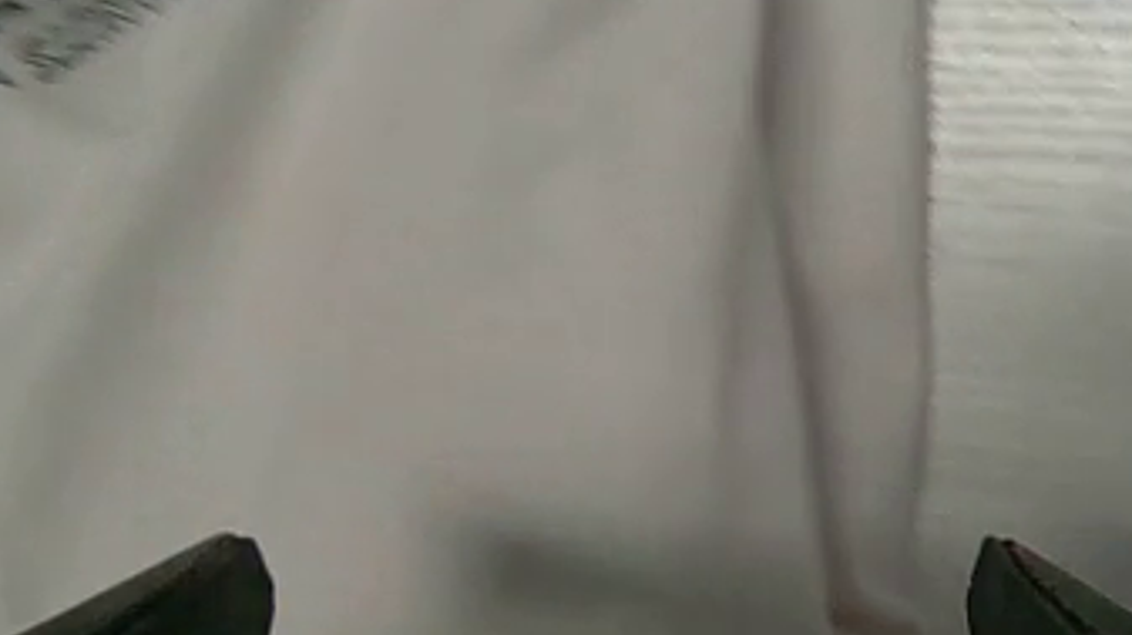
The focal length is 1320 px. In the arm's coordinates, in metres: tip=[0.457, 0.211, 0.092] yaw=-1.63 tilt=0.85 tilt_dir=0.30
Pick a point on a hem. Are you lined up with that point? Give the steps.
Hem: at (606, 579)
Where the gripper would land, going straight down: (798, 484)
Gap right in the image ≈ -0.035 m
Gap up in the image ≈ -0.019 m
Image right, in the arm's axes = (cos(yaw), sin(yaw)) = (cos(-1.63), sin(-1.63)) = (-0.059, -0.998)
Image up, in the arm's axes = (-sin(yaw), cos(yaw)) = (0.998, -0.059)
Move = gap right × image right + gap up × image up = -0.035 × (-0.059, -0.998) + (-0.019) × (0.998, -0.059) = (-0.017, 0.036) m
Goal = tip + move = (0.457, 0.211) + (-0.017, 0.036) = (0.440, 0.247) m
Length of the move = √((-0.017)² + 0.036²) = 0.040 m
Lined up (within 0.02 m)? 0.040 ≥ 0.02, so no
